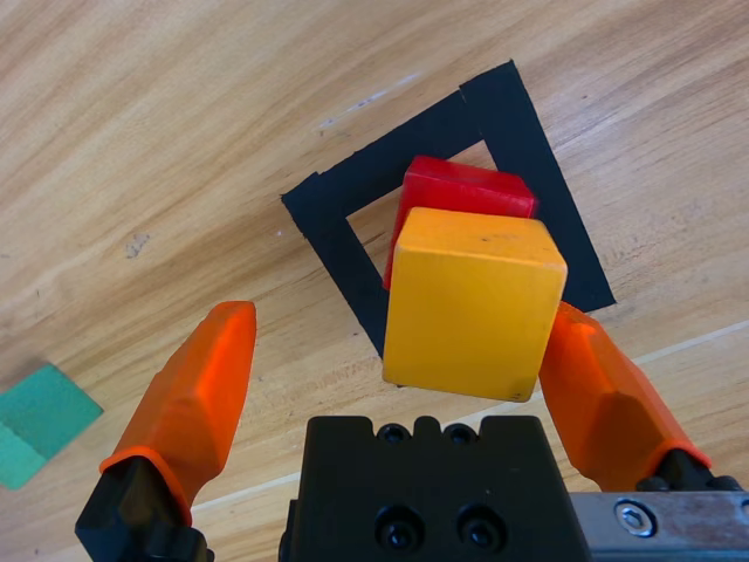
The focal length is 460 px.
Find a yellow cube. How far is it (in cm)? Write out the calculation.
Position in the image: (480, 280)
Opposite edges: (391, 294), (555, 314)
Size in pixels = sqrt((555 - 391)^2 + (314 - 294)^2) = 165 px
Physical size: about 4.0 cm
Depth = focal length * physical size / size in pixels = 460 * 4.0 / 165 = 11.2 cm
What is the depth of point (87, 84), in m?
0.253
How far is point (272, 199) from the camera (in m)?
0.263
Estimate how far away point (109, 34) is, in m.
0.248
